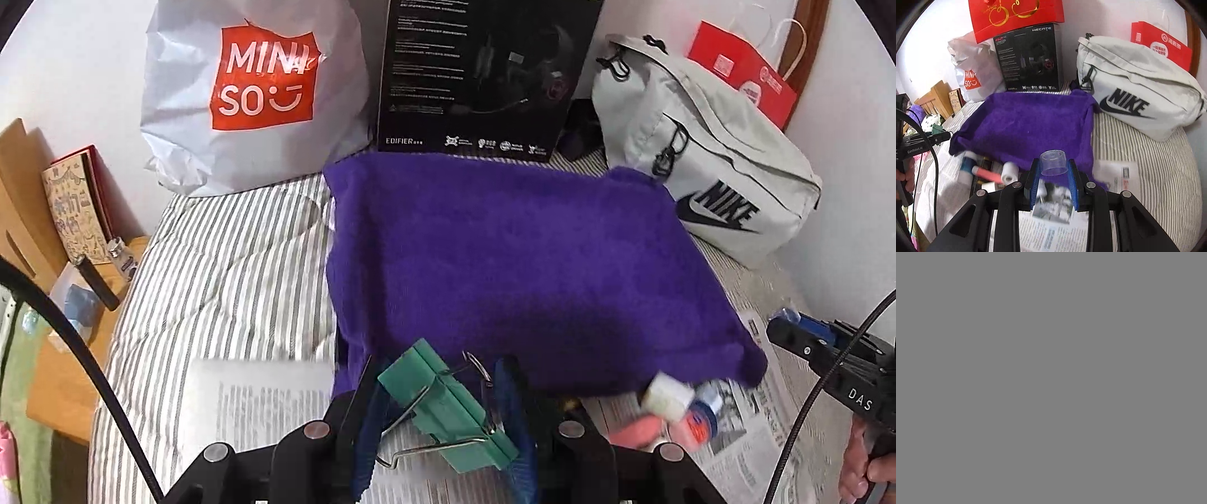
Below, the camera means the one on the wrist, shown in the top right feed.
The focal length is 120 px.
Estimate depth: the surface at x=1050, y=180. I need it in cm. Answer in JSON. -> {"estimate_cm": 19.1}
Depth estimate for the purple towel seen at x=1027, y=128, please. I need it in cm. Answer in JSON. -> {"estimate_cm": 28.3}
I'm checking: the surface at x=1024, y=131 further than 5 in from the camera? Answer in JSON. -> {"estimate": true}
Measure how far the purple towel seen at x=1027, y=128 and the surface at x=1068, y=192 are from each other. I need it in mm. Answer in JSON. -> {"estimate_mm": 174}
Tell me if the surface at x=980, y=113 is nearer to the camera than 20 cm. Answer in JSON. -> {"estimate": false}
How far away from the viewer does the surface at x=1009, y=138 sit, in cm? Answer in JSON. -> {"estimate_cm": 26.6}
